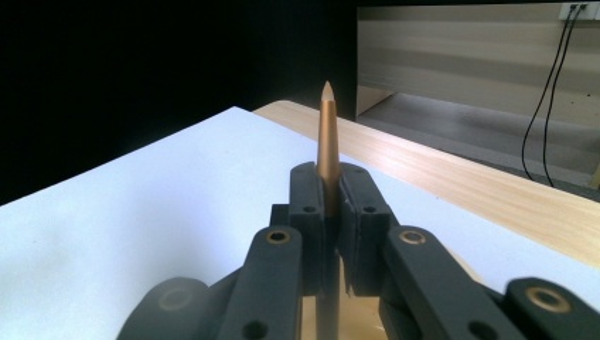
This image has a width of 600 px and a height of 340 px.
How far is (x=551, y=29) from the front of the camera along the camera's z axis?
1001mm

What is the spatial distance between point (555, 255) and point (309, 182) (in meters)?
0.225

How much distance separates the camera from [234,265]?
25.7cm

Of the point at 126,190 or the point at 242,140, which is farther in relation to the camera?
the point at 242,140

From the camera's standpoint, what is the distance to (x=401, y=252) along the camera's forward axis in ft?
0.213

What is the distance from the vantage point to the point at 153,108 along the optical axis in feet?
2.585

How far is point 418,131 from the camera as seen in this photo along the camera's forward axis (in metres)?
1.641

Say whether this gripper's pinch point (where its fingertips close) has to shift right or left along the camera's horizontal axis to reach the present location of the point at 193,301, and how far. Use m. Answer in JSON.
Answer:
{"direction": "left", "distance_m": 0.028}

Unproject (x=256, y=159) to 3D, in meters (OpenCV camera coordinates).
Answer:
(-0.053, -0.014, 0.390)

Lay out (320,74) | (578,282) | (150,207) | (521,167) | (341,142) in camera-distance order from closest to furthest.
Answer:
(578,282), (150,207), (341,142), (320,74), (521,167)

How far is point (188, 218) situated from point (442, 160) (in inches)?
11.55

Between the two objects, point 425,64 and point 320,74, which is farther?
point 425,64

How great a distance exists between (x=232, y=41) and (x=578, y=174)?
137.1cm

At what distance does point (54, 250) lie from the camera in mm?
307

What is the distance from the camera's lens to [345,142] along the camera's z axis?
431 millimetres

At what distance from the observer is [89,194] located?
38.3cm

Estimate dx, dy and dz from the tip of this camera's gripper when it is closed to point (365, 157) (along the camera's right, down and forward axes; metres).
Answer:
(0.076, -0.024, 0.280)

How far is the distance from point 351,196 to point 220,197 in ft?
0.896

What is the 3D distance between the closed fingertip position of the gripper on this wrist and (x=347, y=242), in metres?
0.032

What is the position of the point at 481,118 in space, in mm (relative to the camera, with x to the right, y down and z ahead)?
(978, -277, 1631)

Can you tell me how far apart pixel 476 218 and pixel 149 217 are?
0.317 m

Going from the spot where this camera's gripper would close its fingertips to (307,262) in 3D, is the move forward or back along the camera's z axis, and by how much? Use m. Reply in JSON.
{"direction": "back", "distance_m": 0.033}

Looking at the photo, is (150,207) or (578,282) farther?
(150,207)

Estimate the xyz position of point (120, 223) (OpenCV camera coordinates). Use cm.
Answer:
(-19.0, 5.7, 32.7)

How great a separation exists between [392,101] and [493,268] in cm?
188.9

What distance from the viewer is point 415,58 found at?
4.529 ft

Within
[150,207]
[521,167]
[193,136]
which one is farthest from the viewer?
[521,167]
